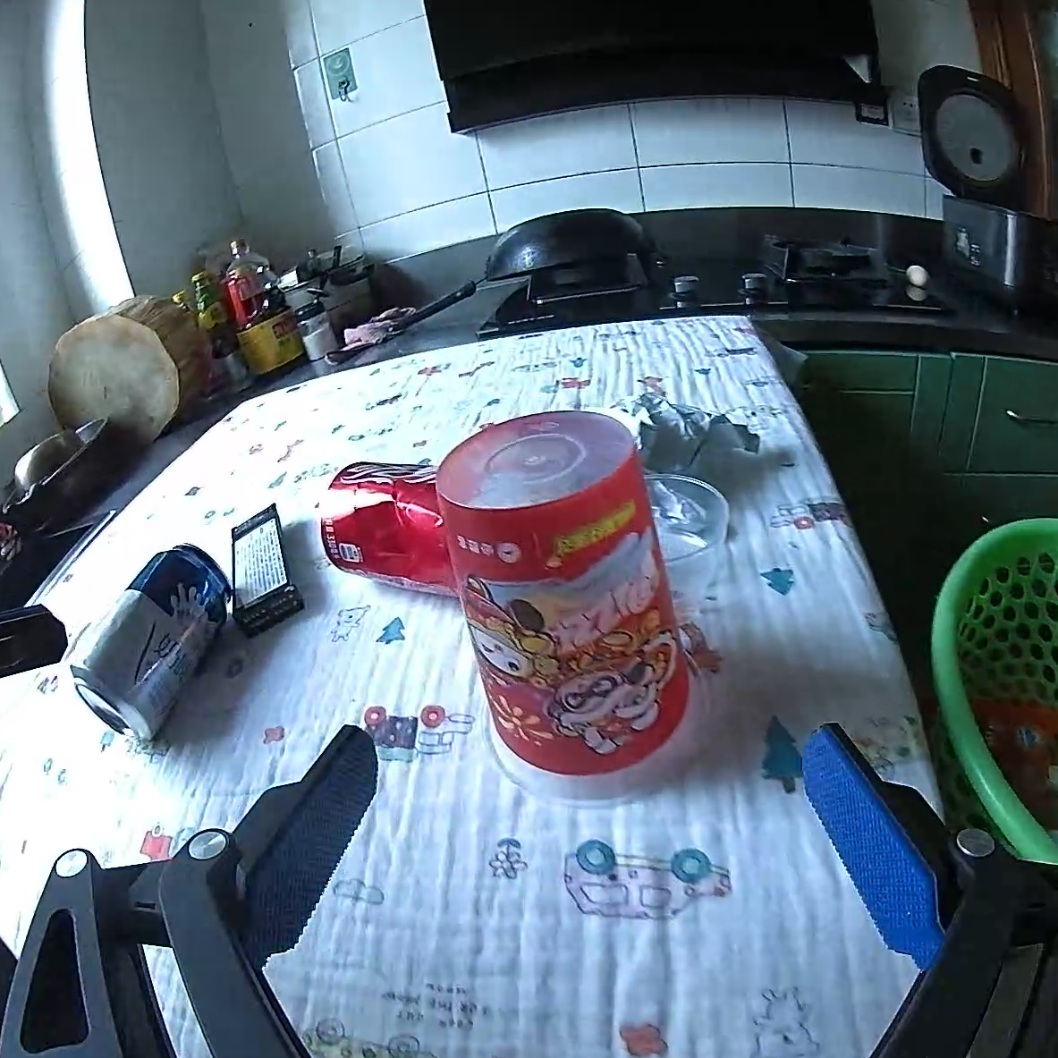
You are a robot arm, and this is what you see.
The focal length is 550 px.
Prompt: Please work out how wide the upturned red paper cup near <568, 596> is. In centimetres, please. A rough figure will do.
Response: 6 centimetres

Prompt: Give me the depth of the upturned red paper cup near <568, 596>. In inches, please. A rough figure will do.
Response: 6 inches

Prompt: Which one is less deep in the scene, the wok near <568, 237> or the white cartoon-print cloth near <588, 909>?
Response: The white cartoon-print cloth

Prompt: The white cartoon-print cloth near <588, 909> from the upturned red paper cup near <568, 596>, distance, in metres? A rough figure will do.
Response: 0.10 metres

